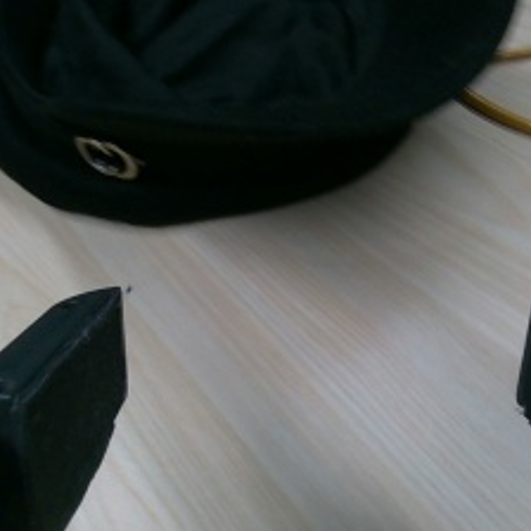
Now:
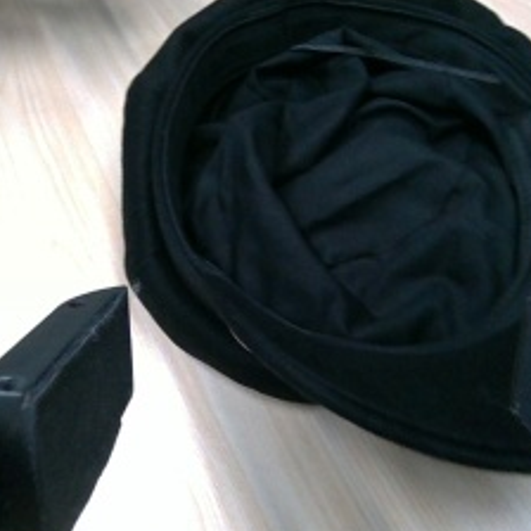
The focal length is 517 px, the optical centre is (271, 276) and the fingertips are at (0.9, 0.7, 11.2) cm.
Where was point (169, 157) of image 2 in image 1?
[8, 31]
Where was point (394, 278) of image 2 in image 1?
[246, 104]
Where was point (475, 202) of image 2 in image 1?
[305, 21]
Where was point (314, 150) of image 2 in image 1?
[157, 20]
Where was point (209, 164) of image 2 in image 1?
[55, 40]
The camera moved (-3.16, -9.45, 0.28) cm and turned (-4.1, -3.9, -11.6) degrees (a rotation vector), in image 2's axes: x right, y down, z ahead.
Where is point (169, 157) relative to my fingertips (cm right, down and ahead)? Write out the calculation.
Same point in image 1: (8, 31)
Lens distortion: small
Without the rotation = (8, 31) rotated by (4.1, 3.9, 11.6) degrees = (99, -54)
Shift in y = -54 - 157 = -211 px
Pixels from centre = -54 - 276 = -330 px
Depth = (focal length * move down - pixels from centre * move ahead) / shift = (517 * (-9.45) - (-330) * 0.28) / (-211) = (-4885.65 - (-92.4)) / (-211) = -4793.25 / (-211) = 22.7 cm
Right of the camera = (x - centre x) * depth / focal length = (169 - 271) * 22.7 / 517 = -4.5 cm
Down from the camera = (y - centre y) * depth / focal length = (157 - 276) * 22.7 / 517 = -5.2 cm
Offset = (right, down, depth) - fingertips = (-4.5, -5.2, 22.7) - (0.9, 0.7, 11.2) = (-5.4, -5.9, 11.5) cm
Between the fingers? no
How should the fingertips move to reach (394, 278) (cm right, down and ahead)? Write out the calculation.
Same point in image 1: (246, 104)
Lens distortion: small
Without the rotation = (246, 104) rotated by (4.1, 3.9, 11.6) degrees = (321, 64)
Shift in y = 64 - 278 = -214 px
Pixels from centre = 64 - 276 = -212 px
Depth = (focal length * move down - pixels from centre * move ahead) / shift = (517 * (-9.45) - (-212) * 0.28) / (-214) = (-4885.65 - (-59.36)) / (-214) = -4826.29 / (-214) = 22.6 cm
Right of the camera = (x - centre x) * depth / focal length = (394 - 271) * 22.6 / 517 = 5.4 cm
Down from the camera = (y - centre y) * depth / focal length = (278 - 276) * 22.6 / 517 = 0.1 cm
Offset = (right, down, depth) - fingertips = (5.4, 0.1, 22.6) - (0.9, 0.7, 11.2) = (4.5, -0.6, 11.4) cm
Between the fingers? no
